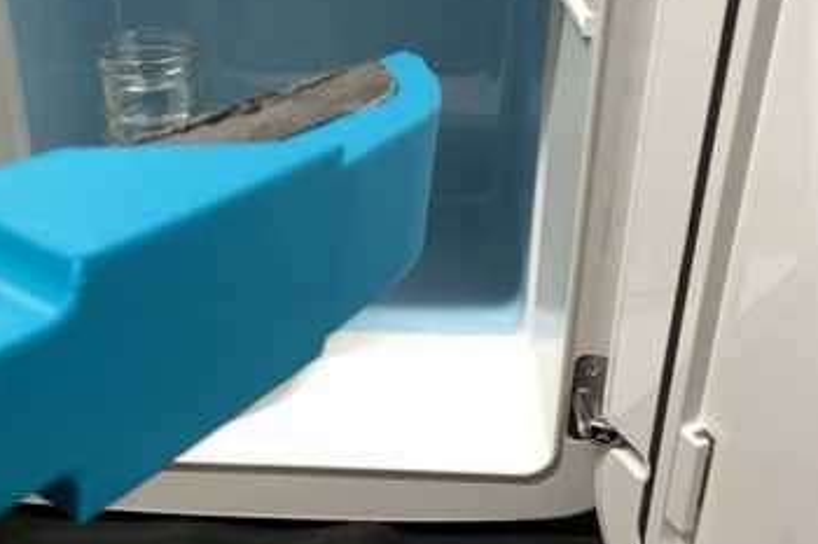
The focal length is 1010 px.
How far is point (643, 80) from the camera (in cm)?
29.2
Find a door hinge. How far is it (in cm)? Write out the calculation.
Pixel: (587, 377)
Edge pixels: (593, 356), (593, 442)
Size in the image = 442 − 356 = 86 px
Real size ≈ 2.9 cm
Depth = focal length × real size / size in the image = 1010 × 2.9 / 86 = 34.1 cm
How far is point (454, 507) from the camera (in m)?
0.38
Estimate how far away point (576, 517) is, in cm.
38.9
